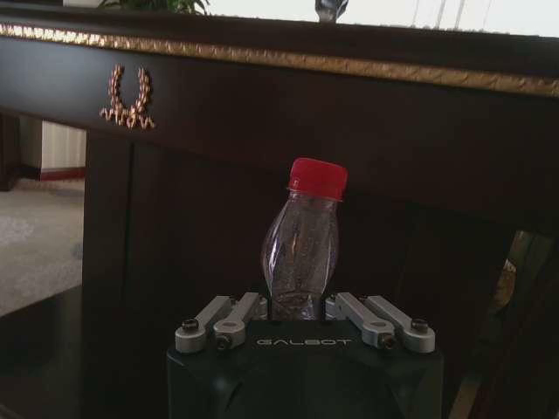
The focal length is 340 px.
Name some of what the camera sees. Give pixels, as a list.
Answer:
- bottle (301, 250)

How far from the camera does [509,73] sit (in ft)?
0.825

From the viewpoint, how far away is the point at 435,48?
26.7 cm

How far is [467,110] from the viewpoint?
0.267 m

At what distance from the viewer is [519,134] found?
25.7 centimetres

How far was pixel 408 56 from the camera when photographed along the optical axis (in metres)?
0.275

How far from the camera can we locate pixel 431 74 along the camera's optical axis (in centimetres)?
27.0

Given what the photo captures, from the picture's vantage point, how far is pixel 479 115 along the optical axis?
0.869 ft

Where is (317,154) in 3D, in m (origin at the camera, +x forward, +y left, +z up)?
(0.361, -0.044, 0.061)

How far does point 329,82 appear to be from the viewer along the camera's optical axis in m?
0.302

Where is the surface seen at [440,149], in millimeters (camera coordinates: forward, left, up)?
(278, -134, 51)
